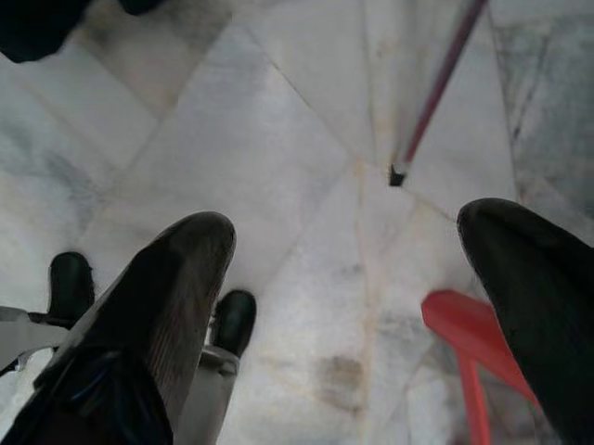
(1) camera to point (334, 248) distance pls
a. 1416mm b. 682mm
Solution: b. 682mm
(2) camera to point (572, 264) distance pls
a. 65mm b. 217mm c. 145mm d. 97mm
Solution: a. 65mm
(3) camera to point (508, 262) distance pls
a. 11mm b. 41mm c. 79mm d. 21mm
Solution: c. 79mm
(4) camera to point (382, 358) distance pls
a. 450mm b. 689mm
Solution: b. 689mm
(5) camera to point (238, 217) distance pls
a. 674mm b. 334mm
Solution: a. 674mm
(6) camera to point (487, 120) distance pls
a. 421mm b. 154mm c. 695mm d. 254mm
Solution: c. 695mm
